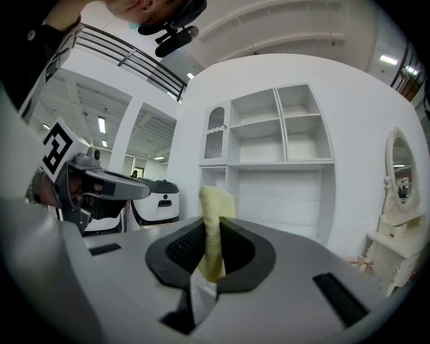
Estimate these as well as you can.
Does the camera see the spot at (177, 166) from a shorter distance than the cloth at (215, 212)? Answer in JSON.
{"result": false}
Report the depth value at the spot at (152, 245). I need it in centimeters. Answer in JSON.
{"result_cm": 4.7}
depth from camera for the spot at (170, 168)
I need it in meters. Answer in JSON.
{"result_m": 1.764}
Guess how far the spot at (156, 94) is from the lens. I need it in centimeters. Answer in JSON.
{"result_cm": 157.0}
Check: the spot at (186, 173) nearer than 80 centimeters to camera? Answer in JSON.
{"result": false}
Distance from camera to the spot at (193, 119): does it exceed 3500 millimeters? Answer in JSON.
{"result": false}
